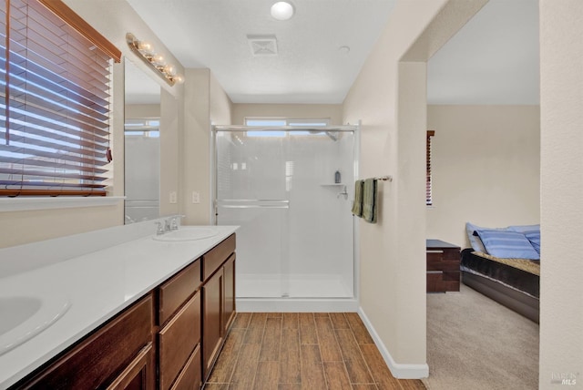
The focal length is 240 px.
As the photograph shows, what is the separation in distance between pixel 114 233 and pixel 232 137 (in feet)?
5.61

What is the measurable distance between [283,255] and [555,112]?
266cm

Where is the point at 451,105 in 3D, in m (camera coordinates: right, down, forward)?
(2.32, -1.30, 3.54)

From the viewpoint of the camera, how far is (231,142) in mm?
2891

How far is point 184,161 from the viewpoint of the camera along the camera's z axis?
251cm

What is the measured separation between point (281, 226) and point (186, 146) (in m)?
1.38

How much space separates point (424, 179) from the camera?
167 cm

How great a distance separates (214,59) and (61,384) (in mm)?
2509

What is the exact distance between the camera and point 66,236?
3.89ft

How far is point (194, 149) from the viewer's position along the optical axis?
8.26 ft

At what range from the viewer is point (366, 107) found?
2367 mm

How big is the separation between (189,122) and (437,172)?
11.0ft

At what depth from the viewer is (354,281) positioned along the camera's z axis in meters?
2.69

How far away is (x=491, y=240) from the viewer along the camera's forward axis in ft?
10.3

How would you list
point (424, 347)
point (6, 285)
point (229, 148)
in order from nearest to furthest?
1. point (6, 285)
2. point (424, 347)
3. point (229, 148)

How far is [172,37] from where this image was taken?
2049mm

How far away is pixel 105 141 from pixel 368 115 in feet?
6.80

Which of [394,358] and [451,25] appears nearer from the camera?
[451,25]

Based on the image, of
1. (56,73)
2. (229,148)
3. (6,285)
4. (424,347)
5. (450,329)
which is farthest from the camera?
(229,148)

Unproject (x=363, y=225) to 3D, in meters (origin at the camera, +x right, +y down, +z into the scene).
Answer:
(0.74, 0.32, 2.53)

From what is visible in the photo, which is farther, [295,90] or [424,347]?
[295,90]

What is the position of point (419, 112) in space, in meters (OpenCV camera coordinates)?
(0.86, -0.56, 1.65)

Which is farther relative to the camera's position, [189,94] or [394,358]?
[189,94]
